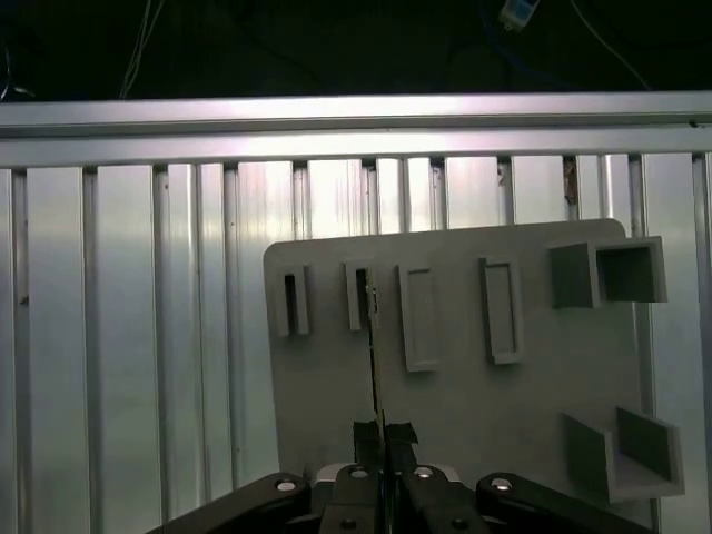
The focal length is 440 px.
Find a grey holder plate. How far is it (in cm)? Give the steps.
Position in the image: (487, 367)
Edge pixels: (273, 384), (637, 358)
Size in pixels = sqrt((637 - 273)^2 + (384 - 358)^2) = 365 px
Real size ≈ 20.5 cm
Depth = focal length * real size / size in pixels = 440 * 20.5 / 365 = 24.7 cm
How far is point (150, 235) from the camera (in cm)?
24.8
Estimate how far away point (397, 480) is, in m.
0.12
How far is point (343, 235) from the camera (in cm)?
25.1
